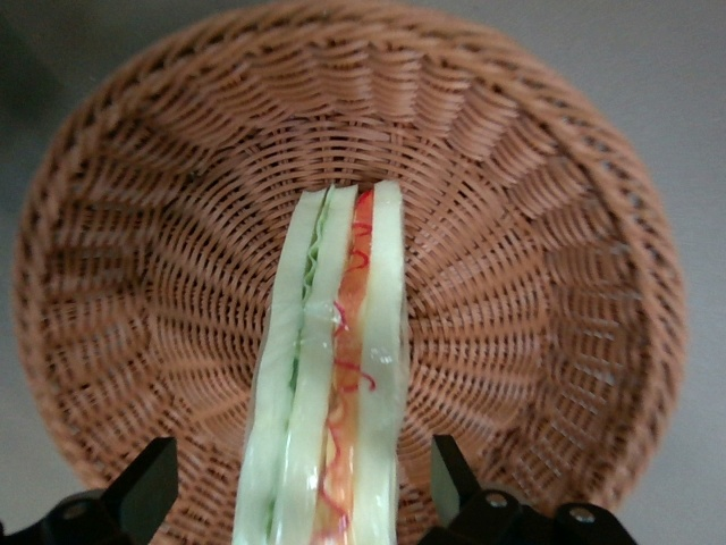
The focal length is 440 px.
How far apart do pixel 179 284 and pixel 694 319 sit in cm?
27.7

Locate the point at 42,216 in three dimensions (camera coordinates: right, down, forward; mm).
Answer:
(-138, -26, 186)

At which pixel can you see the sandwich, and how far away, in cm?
(330, 399), 15.3 cm

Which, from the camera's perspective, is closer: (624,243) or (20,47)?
(624,243)

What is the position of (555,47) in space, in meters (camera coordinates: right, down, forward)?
(0.089, -0.108, 0.205)

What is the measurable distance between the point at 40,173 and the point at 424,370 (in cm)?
19.9

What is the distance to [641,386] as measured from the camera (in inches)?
7.46

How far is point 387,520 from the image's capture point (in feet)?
0.469

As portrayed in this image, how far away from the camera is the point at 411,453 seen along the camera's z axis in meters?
0.256

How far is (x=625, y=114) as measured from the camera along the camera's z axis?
211mm

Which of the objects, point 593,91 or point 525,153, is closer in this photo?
point 525,153

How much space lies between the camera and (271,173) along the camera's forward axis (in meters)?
0.216

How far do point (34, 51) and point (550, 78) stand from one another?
0.246 meters

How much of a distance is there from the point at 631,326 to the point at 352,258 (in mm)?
123

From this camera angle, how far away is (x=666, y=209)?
0.222 metres

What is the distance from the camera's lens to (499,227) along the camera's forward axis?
0.214 m

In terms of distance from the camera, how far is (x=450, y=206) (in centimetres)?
21.0

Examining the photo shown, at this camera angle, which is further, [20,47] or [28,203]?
[20,47]
